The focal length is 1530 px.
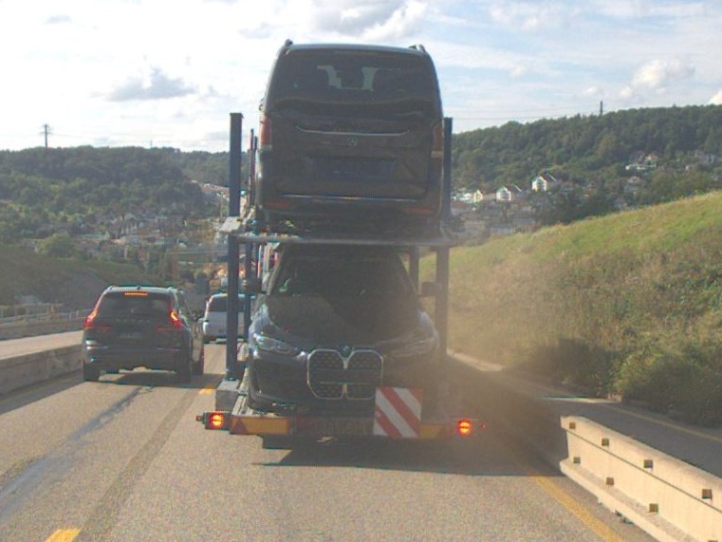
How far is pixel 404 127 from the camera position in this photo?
14.4 meters

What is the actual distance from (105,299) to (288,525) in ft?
52.8

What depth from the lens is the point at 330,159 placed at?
47.6 feet

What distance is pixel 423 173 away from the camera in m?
14.5

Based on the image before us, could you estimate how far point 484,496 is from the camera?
1189cm

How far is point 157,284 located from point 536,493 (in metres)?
14.8

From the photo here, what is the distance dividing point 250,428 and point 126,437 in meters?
2.99

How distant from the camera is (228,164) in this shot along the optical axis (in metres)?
14.4

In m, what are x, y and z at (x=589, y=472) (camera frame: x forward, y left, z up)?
(12.57, -1.87, -1.57)

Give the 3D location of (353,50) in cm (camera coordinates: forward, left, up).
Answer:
(1450, 7, 198)

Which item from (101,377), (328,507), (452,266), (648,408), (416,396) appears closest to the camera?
(328,507)

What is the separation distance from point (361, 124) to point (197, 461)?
3370 mm

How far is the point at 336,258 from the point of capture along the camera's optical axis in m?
15.8

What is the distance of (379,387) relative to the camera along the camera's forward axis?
13.4 m

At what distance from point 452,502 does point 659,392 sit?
10.6 m

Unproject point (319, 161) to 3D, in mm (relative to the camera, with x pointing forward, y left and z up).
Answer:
(14449, 396, 975)

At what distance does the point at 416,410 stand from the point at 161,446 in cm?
307

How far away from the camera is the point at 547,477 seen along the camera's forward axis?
1321cm

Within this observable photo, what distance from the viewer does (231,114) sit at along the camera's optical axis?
17.3 meters

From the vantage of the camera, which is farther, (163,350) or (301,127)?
(163,350)

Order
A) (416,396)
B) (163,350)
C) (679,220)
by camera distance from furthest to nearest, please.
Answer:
(679,220), (163,350), (416,396)

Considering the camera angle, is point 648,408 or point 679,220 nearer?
point 648,408

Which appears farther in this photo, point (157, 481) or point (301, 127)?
point (301, 127)
